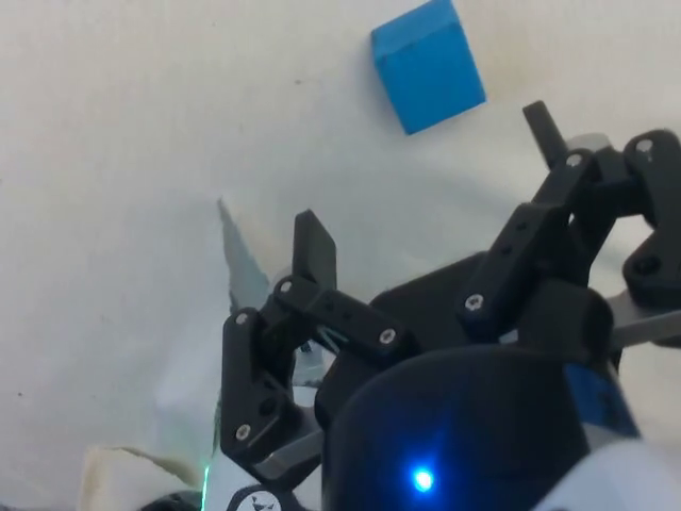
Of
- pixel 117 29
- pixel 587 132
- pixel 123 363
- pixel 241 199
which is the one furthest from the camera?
pixel 123 363

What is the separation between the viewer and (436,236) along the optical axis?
0.473 metres

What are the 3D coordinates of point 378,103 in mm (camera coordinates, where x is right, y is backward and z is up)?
(23, -414, 104)

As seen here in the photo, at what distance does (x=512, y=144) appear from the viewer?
430mm

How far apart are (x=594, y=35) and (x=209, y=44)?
230mm

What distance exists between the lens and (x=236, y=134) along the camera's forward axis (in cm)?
42.7

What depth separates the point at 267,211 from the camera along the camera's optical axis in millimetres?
461

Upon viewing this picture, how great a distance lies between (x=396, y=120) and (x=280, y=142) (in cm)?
7.8

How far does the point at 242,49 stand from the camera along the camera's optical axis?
1.295 ft

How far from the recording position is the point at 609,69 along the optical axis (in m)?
0.400

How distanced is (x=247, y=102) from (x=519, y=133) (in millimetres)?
178

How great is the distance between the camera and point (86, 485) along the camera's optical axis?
0.649 meters

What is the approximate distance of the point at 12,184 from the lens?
45.3cm

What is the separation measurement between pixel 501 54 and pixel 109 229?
296 mm

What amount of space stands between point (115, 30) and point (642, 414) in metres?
0.527

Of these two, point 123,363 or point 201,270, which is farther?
point 123,363

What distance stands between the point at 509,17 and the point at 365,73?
9.0cm

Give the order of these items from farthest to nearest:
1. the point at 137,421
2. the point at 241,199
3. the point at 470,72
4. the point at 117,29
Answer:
the point at 137,421 > the point at 241,199 > the point at 117,29 > the point at 470,72

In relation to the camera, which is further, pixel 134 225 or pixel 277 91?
pixel 134 225

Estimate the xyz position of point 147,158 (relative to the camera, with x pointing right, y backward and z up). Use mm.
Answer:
(-132, -438, 73)

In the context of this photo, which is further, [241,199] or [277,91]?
[241,199]

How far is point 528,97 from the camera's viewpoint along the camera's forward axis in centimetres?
41.1

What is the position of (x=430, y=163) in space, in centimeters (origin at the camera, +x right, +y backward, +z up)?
(5.9, -43.8, 7.0)
